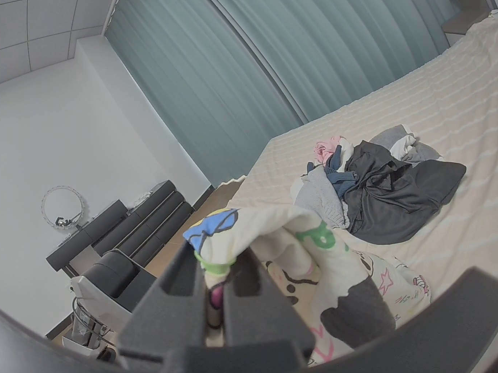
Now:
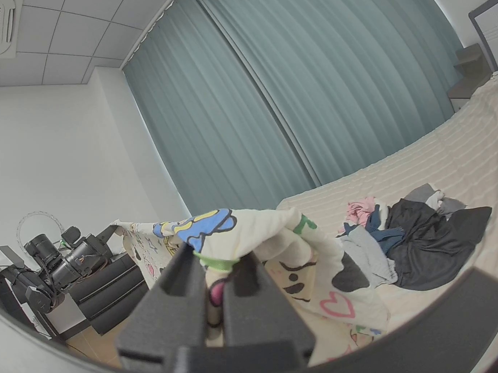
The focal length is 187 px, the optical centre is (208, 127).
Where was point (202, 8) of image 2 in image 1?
out of view
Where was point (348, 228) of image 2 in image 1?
[310, 167]
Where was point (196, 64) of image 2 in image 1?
[173, 16]
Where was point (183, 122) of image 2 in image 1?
[171, 76]
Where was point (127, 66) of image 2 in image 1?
[108, 30]
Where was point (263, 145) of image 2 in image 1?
[249, 87]
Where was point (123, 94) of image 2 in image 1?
[110, 59]
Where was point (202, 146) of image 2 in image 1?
[193, 96]
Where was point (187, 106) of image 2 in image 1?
[171, 60]
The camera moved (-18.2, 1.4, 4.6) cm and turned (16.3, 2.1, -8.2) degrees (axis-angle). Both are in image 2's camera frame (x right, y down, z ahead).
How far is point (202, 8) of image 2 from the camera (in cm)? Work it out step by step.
Same point in image 1: out of view, so can't triangulate
Depth by eye ~ 184.7 cm
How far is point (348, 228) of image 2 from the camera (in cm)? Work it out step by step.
Same point in image 1: (310, 167)
Lens distortion: too large to triangulate
Depth by eye ~ 51.6 cm
